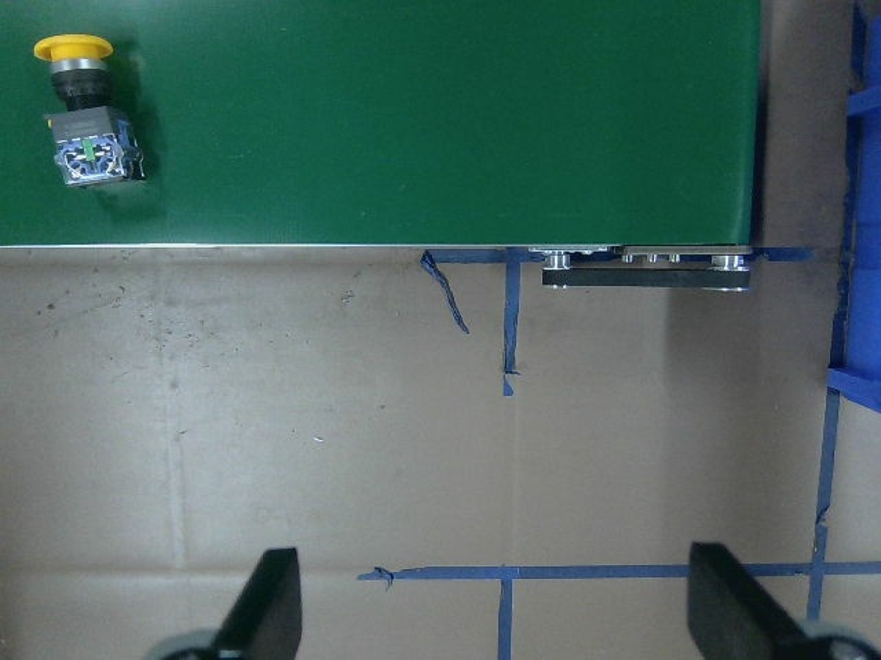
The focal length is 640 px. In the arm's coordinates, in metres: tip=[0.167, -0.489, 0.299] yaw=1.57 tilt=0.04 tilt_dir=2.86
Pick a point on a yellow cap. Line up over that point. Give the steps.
Yellow cap: pixel (62, 47)
Going straight down, the gripper lands at: (456, 380)
Error right in the picture ≈ -0.216 m
Error up in the picture ≈ 0.207 m
Picture right, in the arm's axes = (cos(yaw), sin(yaw)) = (cos(1.57), sin(1.57)) = (0.001, 1.000)
Picture up, in the arm's axes = (-sin(yaw), cos(yaw)) = (-1.000, 0.001)
Move = error right · picture right + error up · picture up = -0.216 · (0.001, 1.000) + 0.207 · (-1.000, 0.001) = (-0.207, -0.216) m
New position = tip + move = (0.167, -0.489) + (-0.207, -0.216) = (-0.040, -0.705) m
Distance to move = √((-0.207)² + (-0.216)²) = 0.299 m
Lined up before moving (within 0.02 m)? 0.299 ≥ 0.02, so no
